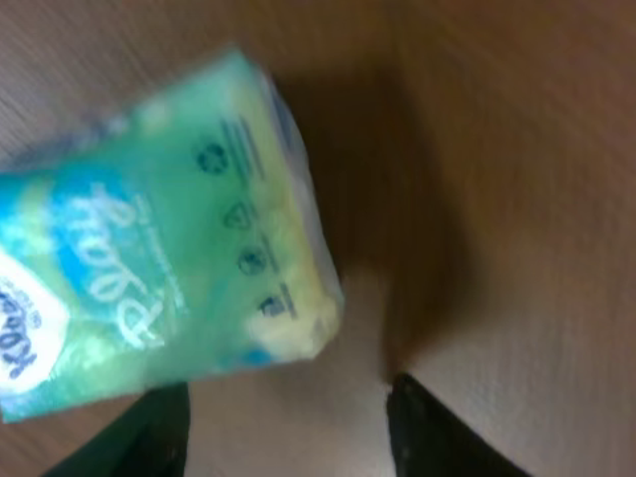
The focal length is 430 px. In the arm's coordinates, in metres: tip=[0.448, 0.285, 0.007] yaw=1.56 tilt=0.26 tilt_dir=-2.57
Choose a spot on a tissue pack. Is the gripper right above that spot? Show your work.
Tissue pack: pixel (133, 252)
Where the gripper would land: (294, 368)
Gap right in the image ≈ -0.023 m
Gap up in the image ≈ 0.037 m
Image right, in the arm's axes = (cos(yaw), sin(yaw)) = (cos(1.56), sin(1.56)) = (0.011, 1.000)
Image up, in the arm's axes = (-sin(yaw), cos(yaw)) = (-1.000, 0.011)
Move = gap right × image right + gap up × image up = -0.023 × (0.011, 1.000) + 0.037 × (-1.000, 0.011) = (-0.037, -0.023) m
Goal = tip + move = (0.448, 0.285) + (-0.037, -0.023) = (0.411, 0.262) m
Distance to move = √((-0.037)² + (-0.023)²) = 0.044 m
Lined up (within 0.02 m)? 0.044 ≥ 0.02, so no
